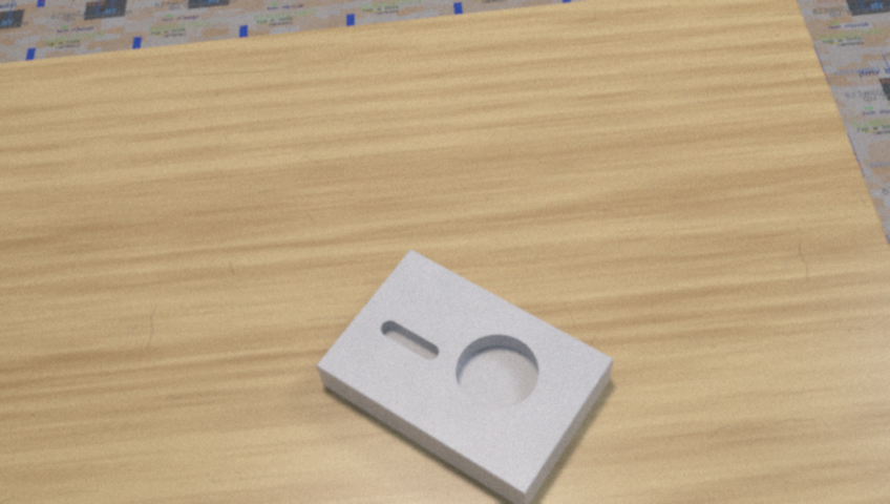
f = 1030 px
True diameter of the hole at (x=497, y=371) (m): 0.038
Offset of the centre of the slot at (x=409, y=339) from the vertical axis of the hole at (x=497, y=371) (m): 0.044
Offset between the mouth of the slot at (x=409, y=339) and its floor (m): 0.008
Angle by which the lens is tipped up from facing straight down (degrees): 34
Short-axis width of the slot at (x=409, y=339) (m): 0.008
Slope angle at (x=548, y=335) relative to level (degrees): 0
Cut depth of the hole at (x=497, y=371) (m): 0.011
